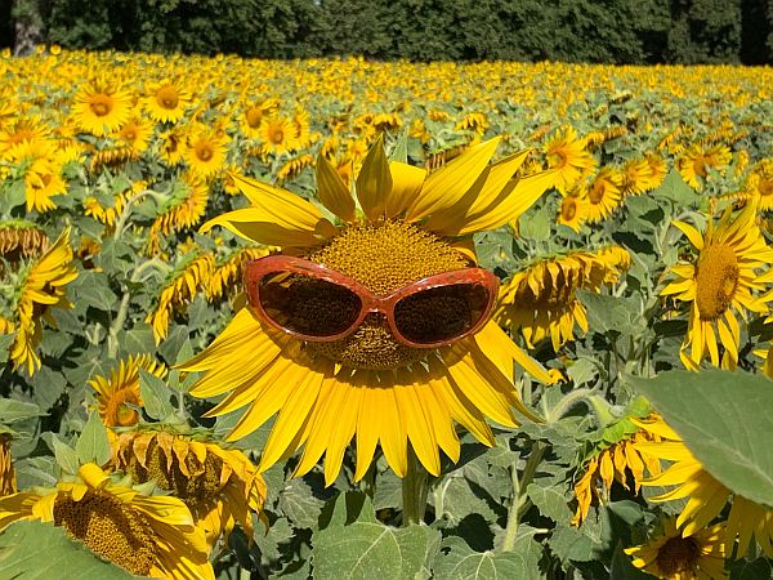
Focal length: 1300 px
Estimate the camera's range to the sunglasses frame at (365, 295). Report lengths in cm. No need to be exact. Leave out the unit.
74
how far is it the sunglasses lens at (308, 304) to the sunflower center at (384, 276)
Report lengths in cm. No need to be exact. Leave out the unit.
5
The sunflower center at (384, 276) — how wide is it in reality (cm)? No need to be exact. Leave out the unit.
9
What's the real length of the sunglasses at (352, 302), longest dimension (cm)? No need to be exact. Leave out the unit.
14
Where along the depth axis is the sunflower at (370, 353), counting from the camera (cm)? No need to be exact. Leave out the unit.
76
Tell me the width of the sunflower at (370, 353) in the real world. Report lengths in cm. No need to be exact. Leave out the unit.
24
